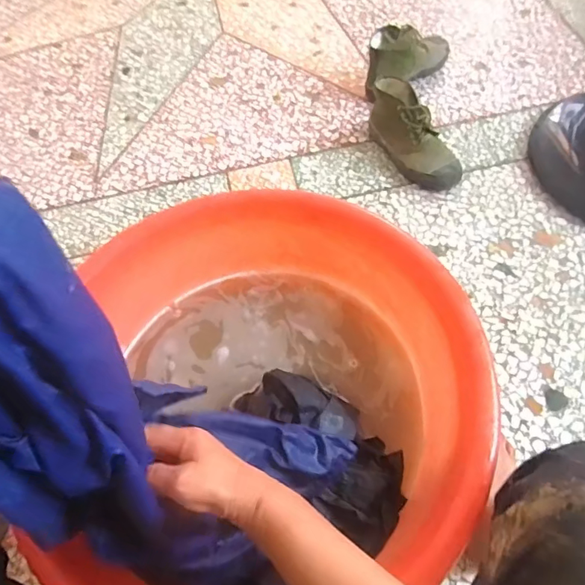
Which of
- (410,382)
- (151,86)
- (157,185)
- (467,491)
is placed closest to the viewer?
(467,491)

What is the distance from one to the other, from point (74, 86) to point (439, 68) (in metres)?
1.003

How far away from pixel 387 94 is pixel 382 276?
46.1 cm

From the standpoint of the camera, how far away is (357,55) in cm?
132.6

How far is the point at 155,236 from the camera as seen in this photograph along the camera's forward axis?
0.809 meters

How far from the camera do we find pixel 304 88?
1264 mm

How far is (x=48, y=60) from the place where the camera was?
4.725 ft

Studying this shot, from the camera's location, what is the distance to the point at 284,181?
110.4 cm

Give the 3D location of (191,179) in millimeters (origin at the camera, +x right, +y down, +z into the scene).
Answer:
(-236, -264, 1126)

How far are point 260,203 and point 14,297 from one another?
0.634m

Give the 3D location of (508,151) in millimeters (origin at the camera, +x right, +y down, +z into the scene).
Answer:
(492, -322, 1096)

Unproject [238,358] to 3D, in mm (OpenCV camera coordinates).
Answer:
(-95, 115, 838)

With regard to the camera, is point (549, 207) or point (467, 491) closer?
point (467, 491)

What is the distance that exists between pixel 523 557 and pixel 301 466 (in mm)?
338

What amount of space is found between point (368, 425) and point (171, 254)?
44.0 cm

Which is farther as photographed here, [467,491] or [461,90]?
[461,90]

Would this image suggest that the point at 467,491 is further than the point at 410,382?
No

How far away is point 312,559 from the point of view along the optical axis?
34.3cm

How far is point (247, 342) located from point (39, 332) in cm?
61.8

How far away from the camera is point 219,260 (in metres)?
0.898

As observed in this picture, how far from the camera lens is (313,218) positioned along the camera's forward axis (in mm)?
827

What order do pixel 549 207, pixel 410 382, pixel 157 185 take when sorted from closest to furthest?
pixel 410 382 → pixel 549 207 → pixel 157 185

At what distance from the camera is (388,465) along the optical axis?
0.714 metres
